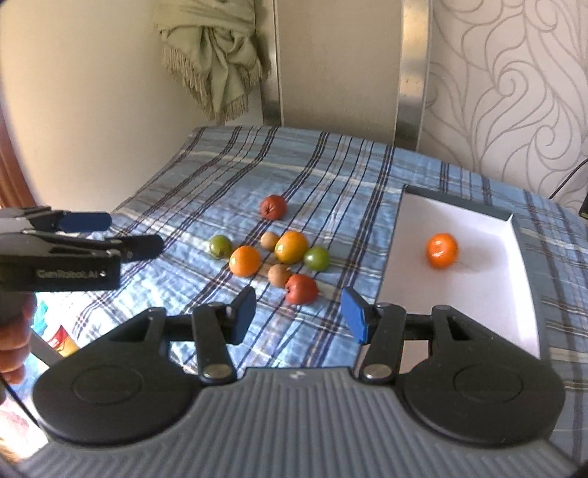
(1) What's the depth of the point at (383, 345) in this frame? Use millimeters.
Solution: 66 millimeters
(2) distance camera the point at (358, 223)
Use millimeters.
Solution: 349 millimeters
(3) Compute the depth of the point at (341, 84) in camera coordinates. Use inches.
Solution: 21 inches
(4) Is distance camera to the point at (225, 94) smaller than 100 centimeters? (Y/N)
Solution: Y
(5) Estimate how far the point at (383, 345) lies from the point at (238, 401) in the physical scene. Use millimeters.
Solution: 41 millimeters
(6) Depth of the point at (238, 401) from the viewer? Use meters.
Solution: 0.05 meters
